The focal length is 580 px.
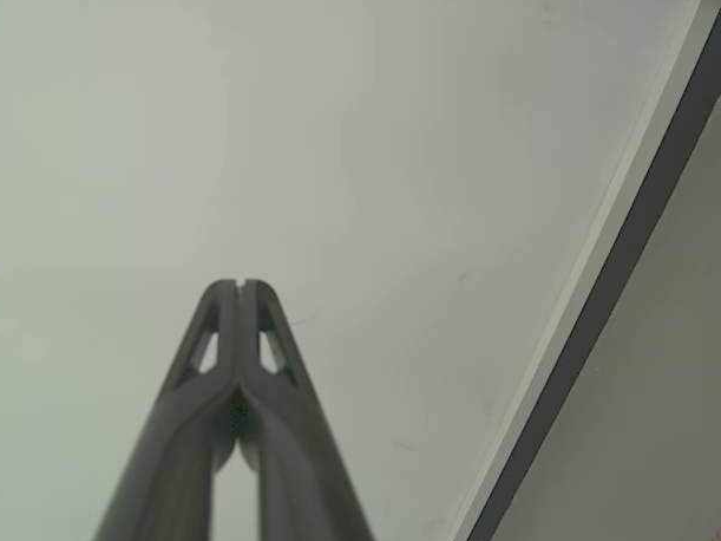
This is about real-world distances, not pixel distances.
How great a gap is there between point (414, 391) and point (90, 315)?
410 millimetres

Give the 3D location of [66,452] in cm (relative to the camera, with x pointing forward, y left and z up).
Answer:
(70.1, 38.1, -23.9)

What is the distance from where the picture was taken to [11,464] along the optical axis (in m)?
0.693

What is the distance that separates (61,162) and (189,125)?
12.7 cm

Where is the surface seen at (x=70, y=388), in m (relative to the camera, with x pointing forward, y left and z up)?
(0.646, 0.347, -0.142)

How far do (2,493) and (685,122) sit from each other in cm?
92.0

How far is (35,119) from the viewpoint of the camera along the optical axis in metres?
0.479

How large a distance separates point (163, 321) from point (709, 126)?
1.948 ft

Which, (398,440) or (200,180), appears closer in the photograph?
(200,180)

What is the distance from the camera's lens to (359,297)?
0.665m

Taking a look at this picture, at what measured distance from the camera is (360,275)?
2.130ft

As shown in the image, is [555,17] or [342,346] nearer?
[555,17]

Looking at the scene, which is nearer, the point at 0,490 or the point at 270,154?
the point at 270,154

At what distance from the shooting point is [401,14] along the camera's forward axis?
0.511 metres

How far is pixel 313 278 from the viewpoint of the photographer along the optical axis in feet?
2.091

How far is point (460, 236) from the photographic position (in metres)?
0.650

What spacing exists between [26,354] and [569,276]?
2.061 feet

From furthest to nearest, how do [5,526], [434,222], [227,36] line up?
[5,526] > [434,222] > [227,36]

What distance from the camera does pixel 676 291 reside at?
66.6cm

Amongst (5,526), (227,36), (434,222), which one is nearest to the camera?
(227,36)

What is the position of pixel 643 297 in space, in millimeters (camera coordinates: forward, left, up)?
(706, -305, -29)

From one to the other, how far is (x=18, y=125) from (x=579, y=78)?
20.57 inches

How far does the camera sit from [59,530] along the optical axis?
0.779 metres
